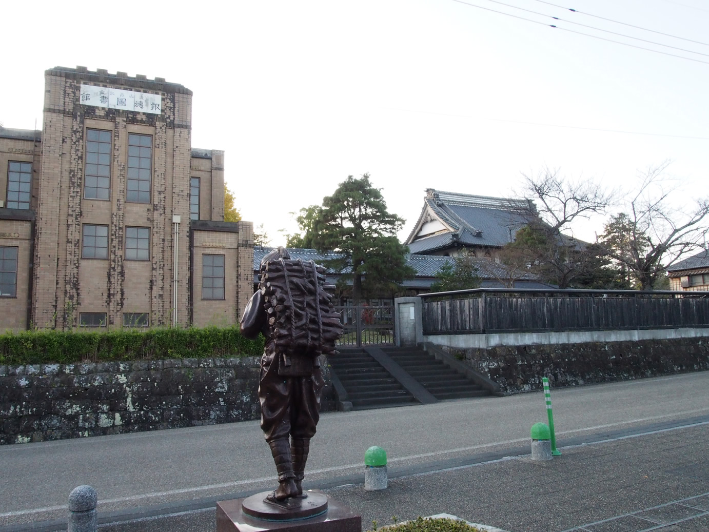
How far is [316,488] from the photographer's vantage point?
6363mm

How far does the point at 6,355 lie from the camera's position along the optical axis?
38.1ft

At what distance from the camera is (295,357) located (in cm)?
439

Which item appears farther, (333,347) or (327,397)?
(327,397)

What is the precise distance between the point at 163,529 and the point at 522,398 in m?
11.6

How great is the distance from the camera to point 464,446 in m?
8.61

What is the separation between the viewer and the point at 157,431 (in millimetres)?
11812

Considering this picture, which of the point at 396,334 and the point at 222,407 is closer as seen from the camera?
the point at 222,407

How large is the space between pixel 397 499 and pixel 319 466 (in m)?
2.03

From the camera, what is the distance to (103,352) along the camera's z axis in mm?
12453

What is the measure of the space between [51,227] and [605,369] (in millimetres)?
19586

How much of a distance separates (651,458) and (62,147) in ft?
65.6

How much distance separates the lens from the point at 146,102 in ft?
68.8

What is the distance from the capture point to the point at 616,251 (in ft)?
78.2

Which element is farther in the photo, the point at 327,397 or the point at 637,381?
the point at 637,381

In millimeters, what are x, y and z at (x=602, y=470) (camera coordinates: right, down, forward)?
(3037, 2500, 6844)

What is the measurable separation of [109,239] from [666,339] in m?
21.1

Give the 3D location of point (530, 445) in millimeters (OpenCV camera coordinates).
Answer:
(2648, 2690, 8398)

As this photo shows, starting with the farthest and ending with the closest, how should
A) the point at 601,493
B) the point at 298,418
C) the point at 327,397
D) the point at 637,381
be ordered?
the point at 637,381 → the point at 327,397 → the point at 601,493 → the point at 298,418

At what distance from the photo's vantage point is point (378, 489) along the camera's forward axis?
6.18 m

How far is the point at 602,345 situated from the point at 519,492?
1489 cm

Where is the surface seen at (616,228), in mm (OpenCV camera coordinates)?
(11379, -1646, 24234)

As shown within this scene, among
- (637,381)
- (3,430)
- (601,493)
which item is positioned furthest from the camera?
(637,381)
